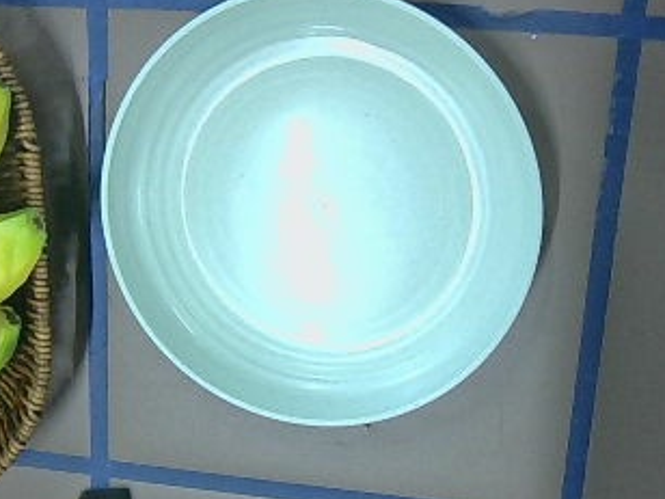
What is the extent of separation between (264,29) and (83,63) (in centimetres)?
9.3

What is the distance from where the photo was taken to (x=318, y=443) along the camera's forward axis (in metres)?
0.496

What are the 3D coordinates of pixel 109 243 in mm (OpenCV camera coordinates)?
(-100, -3, 457)

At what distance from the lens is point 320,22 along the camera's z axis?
1.416ft

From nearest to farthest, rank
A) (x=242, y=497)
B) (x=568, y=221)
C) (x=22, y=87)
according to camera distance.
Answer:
(x=568, y=221) → (x=22, y=87) → (x=242, y=497)

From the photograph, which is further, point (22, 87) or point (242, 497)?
point (242, 497)

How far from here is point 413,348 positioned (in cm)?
46.1

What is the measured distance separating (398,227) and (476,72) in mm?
79

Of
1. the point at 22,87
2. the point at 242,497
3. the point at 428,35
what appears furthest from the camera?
the point at 242,497

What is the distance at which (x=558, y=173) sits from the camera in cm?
44.4

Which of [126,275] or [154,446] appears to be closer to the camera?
[126,275]

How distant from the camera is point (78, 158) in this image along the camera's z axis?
1.579ft

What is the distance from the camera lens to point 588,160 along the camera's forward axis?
0.440 meters

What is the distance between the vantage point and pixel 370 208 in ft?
1.494

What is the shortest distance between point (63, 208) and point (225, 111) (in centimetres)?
9.8

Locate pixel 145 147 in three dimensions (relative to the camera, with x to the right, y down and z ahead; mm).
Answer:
(-83, -45, 456)

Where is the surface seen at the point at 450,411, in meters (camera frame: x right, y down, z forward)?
(0.056, 0.077, 0.480)

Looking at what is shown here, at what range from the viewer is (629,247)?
446mm

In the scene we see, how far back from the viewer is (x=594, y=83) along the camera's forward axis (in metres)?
0.432

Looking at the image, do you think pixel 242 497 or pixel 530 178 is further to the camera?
pixel 242 497

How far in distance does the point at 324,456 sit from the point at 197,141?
0.544ft

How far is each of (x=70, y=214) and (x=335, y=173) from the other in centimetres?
13.3
